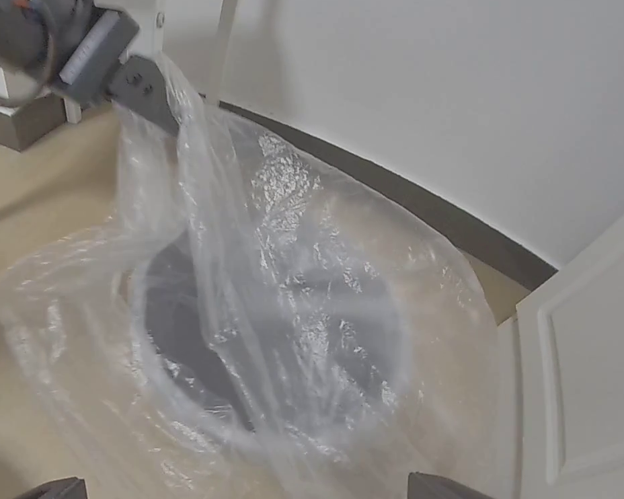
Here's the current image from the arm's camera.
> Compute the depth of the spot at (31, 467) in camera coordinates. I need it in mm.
263 mm.
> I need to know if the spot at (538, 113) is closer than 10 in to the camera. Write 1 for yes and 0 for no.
0
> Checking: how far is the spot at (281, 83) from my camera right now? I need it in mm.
697 mm.
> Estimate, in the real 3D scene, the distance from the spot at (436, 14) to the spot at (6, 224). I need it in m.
0.812 m.
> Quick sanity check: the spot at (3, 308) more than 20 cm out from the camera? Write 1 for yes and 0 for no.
1
